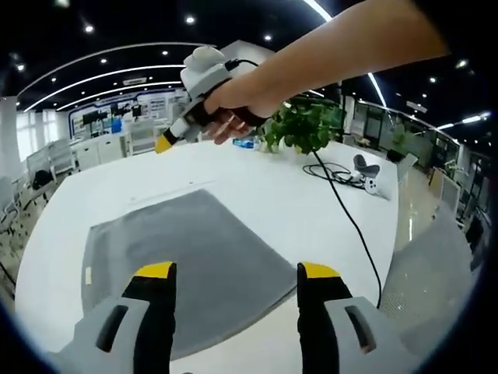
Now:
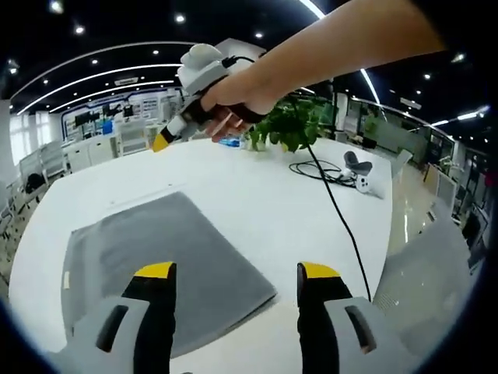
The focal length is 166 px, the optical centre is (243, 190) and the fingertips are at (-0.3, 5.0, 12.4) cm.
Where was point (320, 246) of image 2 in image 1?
[329, 246]
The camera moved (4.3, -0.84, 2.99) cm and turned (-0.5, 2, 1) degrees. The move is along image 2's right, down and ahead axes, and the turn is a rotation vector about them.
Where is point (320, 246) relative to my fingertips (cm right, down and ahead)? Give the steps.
Match in image 1: (329, 246)
Lens distortion: too large to triangulate
Depth ≈ 29.5 cm
Right of the camera ≈ 15.5 cm
Down from the camera ≈ 11.3 cm
Offset = (right, down, depth) - fingertips = (15.5, 11.3, 29.5) - (-0.3, 5.0, 12.4) = (15.8, 6.3, 17.1) cm
Is that point where the fingertips would close? no
